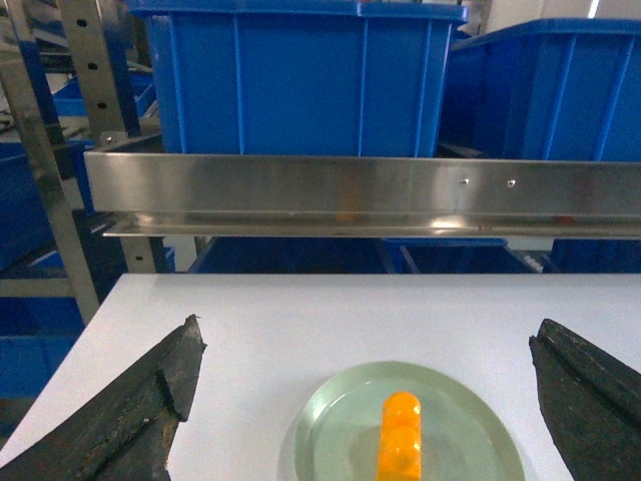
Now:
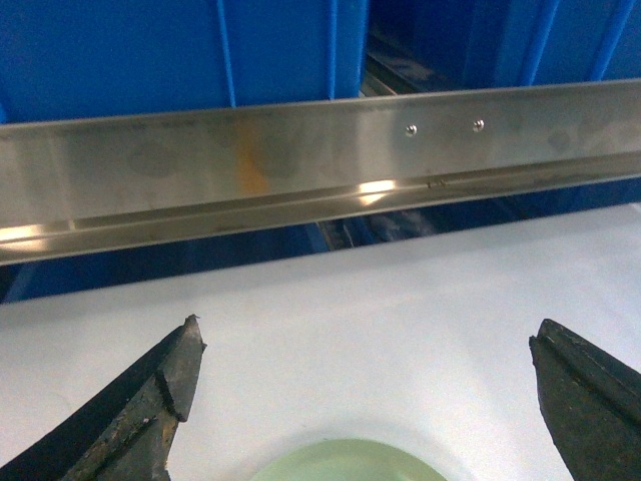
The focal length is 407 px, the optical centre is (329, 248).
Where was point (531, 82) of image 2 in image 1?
[547, 158]
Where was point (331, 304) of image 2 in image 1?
[401, 302]
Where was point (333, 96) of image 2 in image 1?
[416, 156]
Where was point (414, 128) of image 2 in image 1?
[466, 180]
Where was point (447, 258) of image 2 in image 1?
[493, 287]
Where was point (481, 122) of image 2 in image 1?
[512, 181]
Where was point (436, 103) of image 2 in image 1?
[480, 165]
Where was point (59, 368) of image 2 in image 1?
[222, 309]
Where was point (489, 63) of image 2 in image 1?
[517, 146]
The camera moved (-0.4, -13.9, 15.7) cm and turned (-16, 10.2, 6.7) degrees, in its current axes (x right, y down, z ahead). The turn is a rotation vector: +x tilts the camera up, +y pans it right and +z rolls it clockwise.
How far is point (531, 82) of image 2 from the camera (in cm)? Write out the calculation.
Same point in image 1: (547, 158)
Lens distortion: small
With the camera's turn undone = (547, 158) rotated by (16, -10.2, -6.7) degrees = (461, 17)
Shift in x = 461 - 531 = -70 px
Pixels from centre = 461 - 329 = 132 px
Depth = (focal length * move right - pixels from centre * move ahead) / shift = (407 * (-0.4) - 132 * 15.7) / (-70) = (-162.8 - 2072.4) / (-70) = -2235.2 / (-70) = 31.9 cm
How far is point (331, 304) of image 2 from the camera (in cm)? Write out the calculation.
Same point in image 1: (401, 302)
Lens distortion: small
With the camera's turn undone = (401, 302) rotated by (16, -10.2, -6.7) degrees = (327, 183)
Shift in y = 183 - 304 = -121 px
Pixels from centre = 183 - 248 = -65 px
Depth = (focal length * move down - pixels from centre * move ahead) / shift = (407 * (-13.9) - (-65) * 15.7) / (-121) = (-5657.3 - (-1020.5)) / (-121) = -4636.8 / (-121) = 38.3 cm
